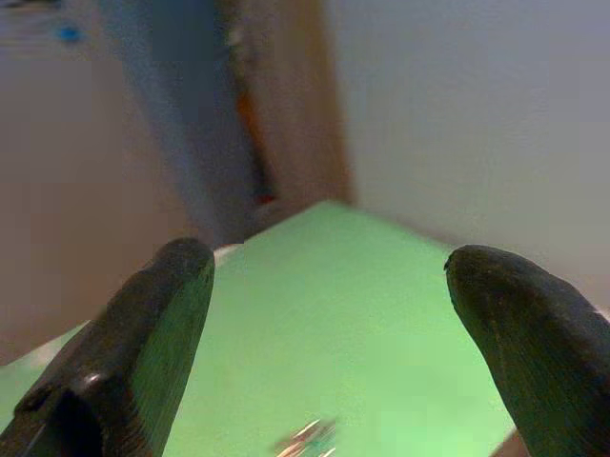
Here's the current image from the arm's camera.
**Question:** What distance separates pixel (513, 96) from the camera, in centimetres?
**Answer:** Somewhere near 44.3 cm.

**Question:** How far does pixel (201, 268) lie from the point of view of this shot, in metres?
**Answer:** Around 0.090 m.

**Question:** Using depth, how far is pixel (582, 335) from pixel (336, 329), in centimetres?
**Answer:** Looks like 40.5 cm.

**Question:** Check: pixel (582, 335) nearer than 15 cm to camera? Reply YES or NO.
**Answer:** YES

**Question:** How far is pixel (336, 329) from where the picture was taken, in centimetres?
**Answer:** 45.4 cm.

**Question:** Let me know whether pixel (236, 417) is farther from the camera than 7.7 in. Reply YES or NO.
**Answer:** YES

